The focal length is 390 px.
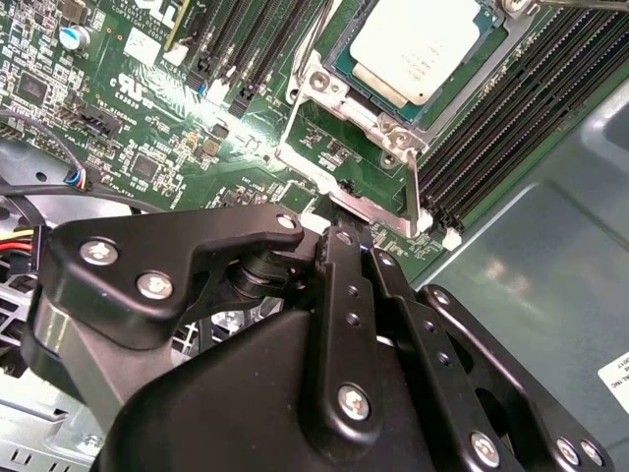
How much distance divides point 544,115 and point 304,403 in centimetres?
18.2

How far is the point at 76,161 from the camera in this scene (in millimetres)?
180

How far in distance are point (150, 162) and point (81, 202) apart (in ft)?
0.20

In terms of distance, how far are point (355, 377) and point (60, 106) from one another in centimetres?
19.0

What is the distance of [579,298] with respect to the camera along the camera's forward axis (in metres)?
0.14

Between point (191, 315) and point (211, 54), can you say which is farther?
point (211, 54)

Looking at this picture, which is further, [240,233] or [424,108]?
[424,108]

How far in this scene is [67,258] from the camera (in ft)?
0.22

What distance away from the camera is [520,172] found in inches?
7.76

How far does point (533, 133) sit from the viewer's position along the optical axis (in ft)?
0.61

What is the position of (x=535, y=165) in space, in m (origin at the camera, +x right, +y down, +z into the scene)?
(0.112, -0.035, 0.195)

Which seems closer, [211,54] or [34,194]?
[211,54]

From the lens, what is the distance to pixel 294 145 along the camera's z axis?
192mm

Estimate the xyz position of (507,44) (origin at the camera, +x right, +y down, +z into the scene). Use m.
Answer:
(0.084, -0.082, 0.166)

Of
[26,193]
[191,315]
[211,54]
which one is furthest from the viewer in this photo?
[26,193]

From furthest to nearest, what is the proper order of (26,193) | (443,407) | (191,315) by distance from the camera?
(26,193) → (191,315) → (443,407)

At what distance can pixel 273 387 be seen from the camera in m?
0.07

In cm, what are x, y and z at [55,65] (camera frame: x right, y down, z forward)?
(-11.6, -7.6, 17.3)

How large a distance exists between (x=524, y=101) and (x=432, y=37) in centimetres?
5.5

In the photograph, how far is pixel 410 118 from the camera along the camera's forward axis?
17.9 cm

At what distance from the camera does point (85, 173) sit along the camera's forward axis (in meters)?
0.18

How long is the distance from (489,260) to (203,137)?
0.15m

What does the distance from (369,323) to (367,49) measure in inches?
4.84
